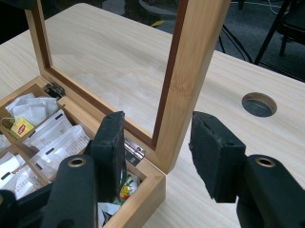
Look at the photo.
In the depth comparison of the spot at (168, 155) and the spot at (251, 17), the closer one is the spot at (168, 155).
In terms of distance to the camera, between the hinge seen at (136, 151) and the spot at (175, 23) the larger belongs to the hinge seen at (136, 151).
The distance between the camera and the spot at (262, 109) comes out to 33 cm.
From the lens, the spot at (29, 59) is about 44 cm away.
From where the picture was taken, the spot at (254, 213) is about 7 cm away.
